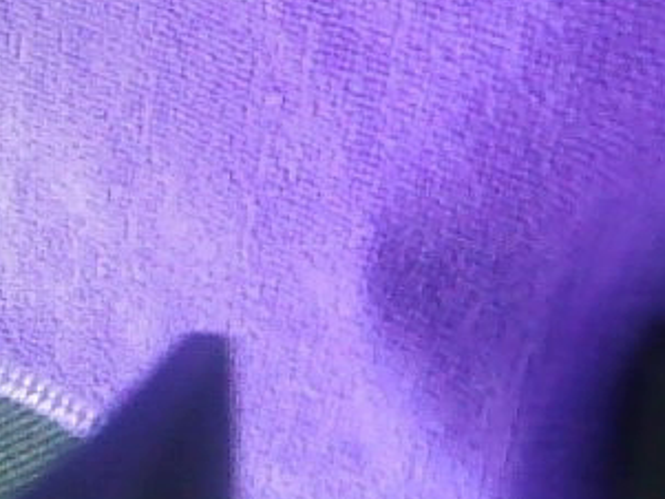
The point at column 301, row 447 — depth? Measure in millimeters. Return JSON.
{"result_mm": 147}
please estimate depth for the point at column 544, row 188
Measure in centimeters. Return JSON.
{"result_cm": 11.5}
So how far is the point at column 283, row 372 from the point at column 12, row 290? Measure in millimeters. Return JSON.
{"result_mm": 49}
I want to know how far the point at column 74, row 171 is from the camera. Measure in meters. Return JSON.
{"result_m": 0.154}
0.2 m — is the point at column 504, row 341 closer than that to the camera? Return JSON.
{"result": true}
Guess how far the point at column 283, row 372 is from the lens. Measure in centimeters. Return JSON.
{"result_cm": 14.5}
